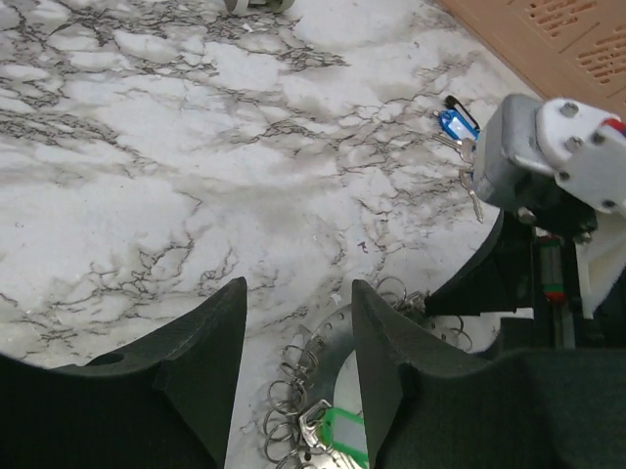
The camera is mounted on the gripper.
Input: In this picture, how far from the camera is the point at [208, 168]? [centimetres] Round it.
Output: Depth: 25 centimetres.
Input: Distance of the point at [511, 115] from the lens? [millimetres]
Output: Close to 136 millimetres.
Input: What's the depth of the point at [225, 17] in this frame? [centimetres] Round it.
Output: Somewhere near 30 centimetres.
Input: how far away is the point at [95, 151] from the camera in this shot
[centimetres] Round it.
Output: 22 centimetres.
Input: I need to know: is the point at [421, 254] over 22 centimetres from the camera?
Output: yes
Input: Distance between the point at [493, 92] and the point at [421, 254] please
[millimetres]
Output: 244 millimetres or so.
